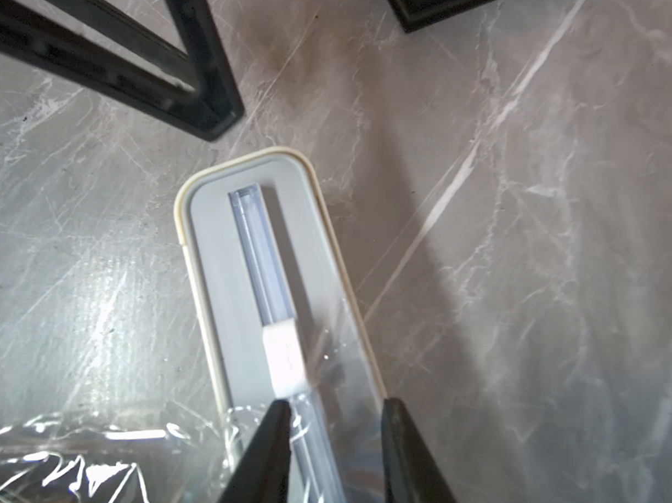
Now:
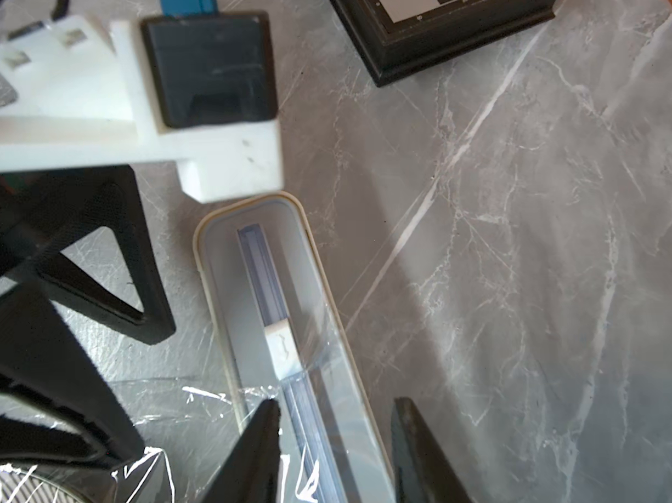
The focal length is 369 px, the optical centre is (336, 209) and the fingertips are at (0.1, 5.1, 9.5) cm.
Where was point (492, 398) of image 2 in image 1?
[543, 409]
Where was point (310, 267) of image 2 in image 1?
[321, 243]
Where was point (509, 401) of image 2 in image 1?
[565, 414]
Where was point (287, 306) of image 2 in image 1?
[292, 299]
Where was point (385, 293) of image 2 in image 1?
[412, 278]
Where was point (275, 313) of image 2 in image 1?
[277, 309]
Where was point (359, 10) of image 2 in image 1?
out of view
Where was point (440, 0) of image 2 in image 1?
out of view
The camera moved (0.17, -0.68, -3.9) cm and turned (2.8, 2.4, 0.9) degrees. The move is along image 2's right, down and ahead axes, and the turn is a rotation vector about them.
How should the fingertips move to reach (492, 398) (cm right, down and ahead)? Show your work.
Match in image 1: (543, 409)
Lens distortion: small
Corrected for the turn = (543, 409) rotated by (-2.8, -2.4, -0.9) degrees = (532, 425)
Shift in x = 532 - 492 = 40 px
Pixels from centre = 532 - 336 = 196 px
Depth = (focal length × move right - pixels from centre × move ahead) / shift = (369 × 0.17 - 196 × (-3.9)) / 40 = (62.73 - (-764.4)) / 40 = 827.13 / 40 = 20.7 cm
Right of the camera ≈ 8.8 cm
Down from the camera ≈ 9.9 cm
Offset = (right, down, depth) - fingertips = (8.8, 9.9, 20.7) - (0.1, 5.1, 9.5) = (8.7, 4.8, 11.2) cm
Between the fingers? no
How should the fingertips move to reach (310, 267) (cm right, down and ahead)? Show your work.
Match in image 1: (321, 243)
Lens distortion: small
Corrected for the turn = (321, 243) rotated by (-2.8, -2.4, -0.9) degrees = (306, 262)
Shift in y = 262 - 267 = -5 px, too small to triangulate
Depth by eye ≈ 16.7 cm
Right of the camera = (x - centre x) × depth / focal length = (310 - 336) × 16.7 / 369 = -1.2 cm
Down from the camera = (y - centre y) × depth / focal length = (267 - 209) × 16.7 / 369 = 2.6 cm
Offset = (right, down, depth) - fingertips = (-1.2, 2.6, 16.7) - (0.1, 5.1, 9.5) = (-1.3, -2.5, 7.2) cm
Between the fingers? no
